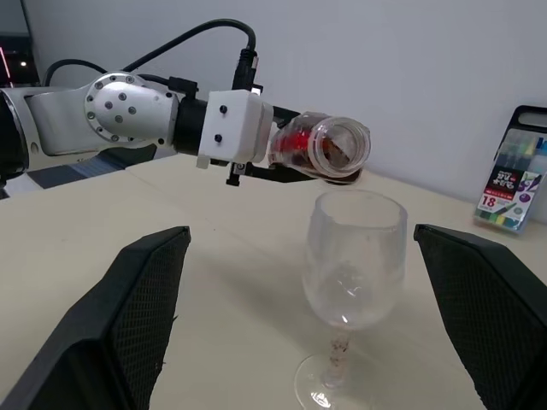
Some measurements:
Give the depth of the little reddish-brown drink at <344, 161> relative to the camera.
Roughly 21.2 cm.

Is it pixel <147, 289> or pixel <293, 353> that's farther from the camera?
Pixel <293, 353>.

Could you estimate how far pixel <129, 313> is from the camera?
Roughly 6.3 cm.

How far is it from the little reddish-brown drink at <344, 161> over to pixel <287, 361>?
Roughly 19.8 cm.

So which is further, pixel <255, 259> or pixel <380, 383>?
Pixel <255, 259>.

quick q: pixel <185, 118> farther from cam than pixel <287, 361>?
No.

